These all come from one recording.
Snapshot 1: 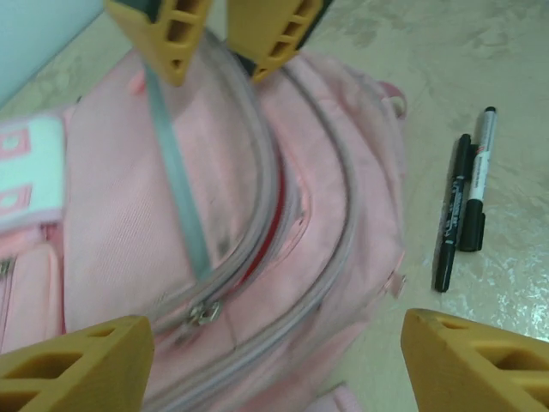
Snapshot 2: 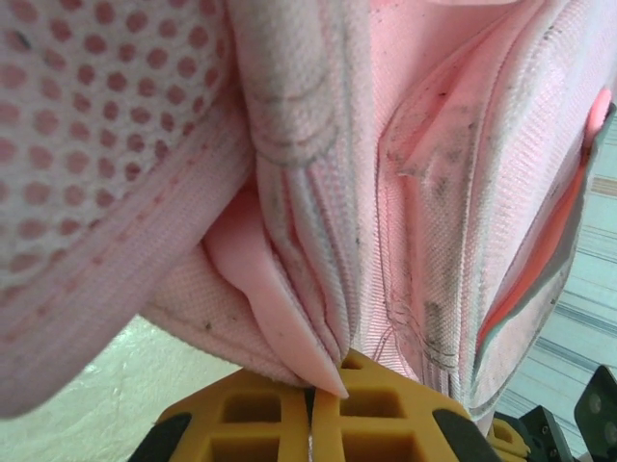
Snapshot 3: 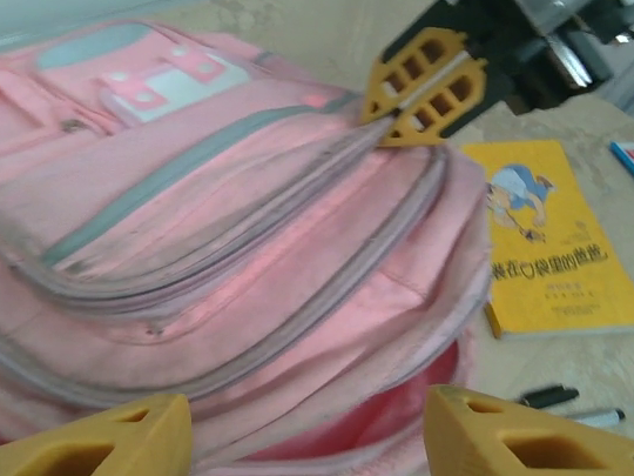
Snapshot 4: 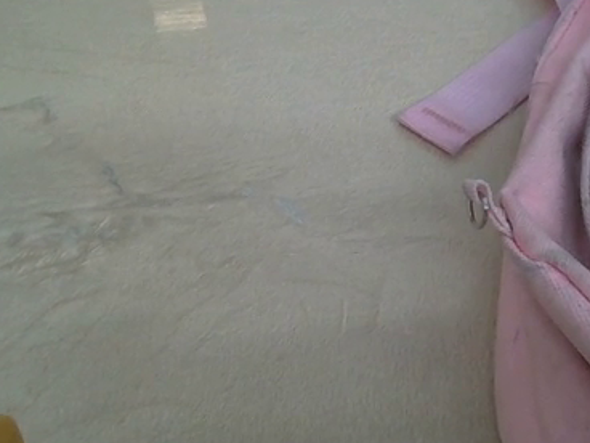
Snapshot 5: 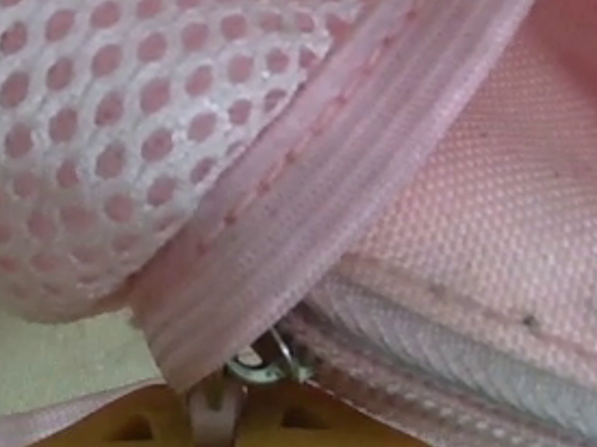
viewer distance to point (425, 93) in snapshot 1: 324 mm
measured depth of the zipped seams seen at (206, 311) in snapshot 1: 143 mm
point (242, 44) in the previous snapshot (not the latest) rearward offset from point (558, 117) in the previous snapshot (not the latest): 104 mm
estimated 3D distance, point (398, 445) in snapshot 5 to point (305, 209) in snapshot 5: 22 mm
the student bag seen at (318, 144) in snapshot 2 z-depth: 55 mm
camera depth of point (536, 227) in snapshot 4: 134 mm
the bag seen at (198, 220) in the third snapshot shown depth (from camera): 188 mm
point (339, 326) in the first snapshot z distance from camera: 170 mm
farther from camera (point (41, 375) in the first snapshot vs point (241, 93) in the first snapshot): point (241, 93) in the first snapshot
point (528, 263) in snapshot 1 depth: 223 mm
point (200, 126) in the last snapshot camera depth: 72 mm
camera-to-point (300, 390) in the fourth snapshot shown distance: 167 mm
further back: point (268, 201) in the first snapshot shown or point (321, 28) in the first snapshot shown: point (321, 28) in the first snapshot shown
